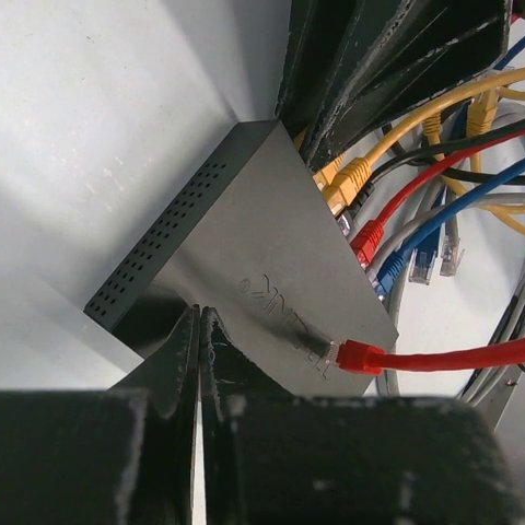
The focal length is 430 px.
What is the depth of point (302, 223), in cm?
17.3
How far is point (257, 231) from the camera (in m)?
0.16
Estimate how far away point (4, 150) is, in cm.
12.4
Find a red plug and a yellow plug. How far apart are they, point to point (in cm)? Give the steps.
Red plug: pixel (353, 354), depth ≈ 18.0 cm
Yellow plug: pixel (346, 185), depth ≈ 19.3 cm
Offset across the image ≈ 7.4 cm
Depth offset = 19.3 − 18.0 = 1.3 cm
Distance = √(offset across the image² + depth offset²) = √(7.4² + 1.3²) = 7.5 cm
